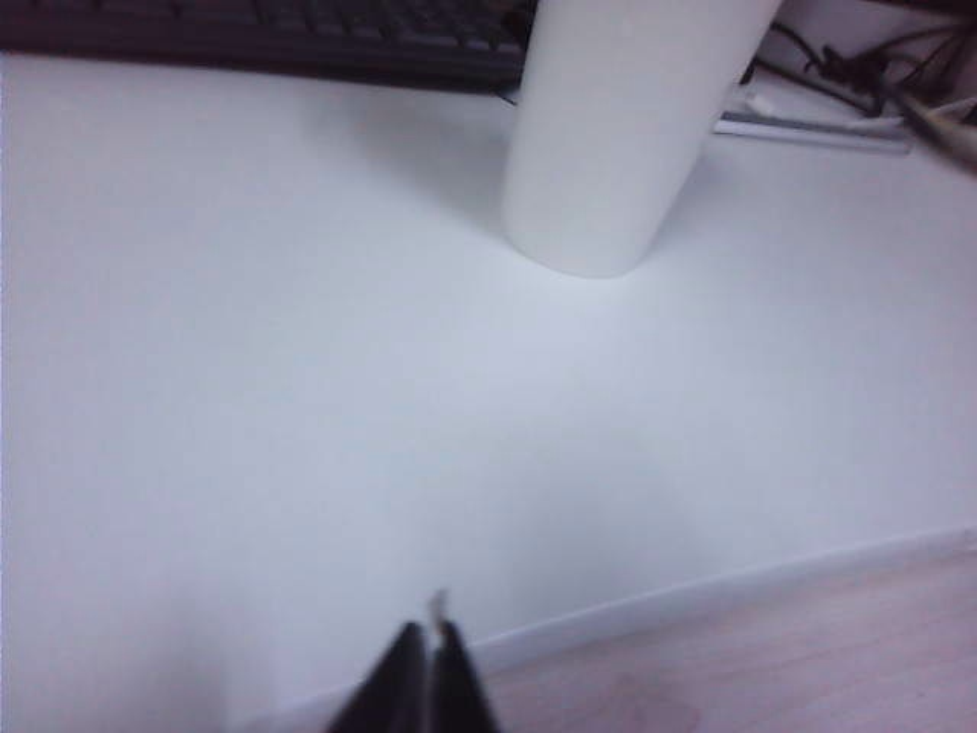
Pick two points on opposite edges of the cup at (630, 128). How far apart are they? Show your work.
Physical size ≈ 7.4 cm
Opposite edges: (516, 107), (704, 143)
Size in the image = √((704 - 516)² + (143 - 107)²) = 191 px
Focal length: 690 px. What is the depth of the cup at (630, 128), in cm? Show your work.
Depth = focal length × physical size / size in the image = 690 × 7.4 / 191 = 26.7 cm
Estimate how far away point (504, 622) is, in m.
0.170
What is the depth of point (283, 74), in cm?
35.9
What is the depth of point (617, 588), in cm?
18.5
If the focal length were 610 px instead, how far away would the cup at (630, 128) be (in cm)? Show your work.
Depth = focal length × physical size / size in the image = 610 × 7.4 / 191 = 23.6 cm
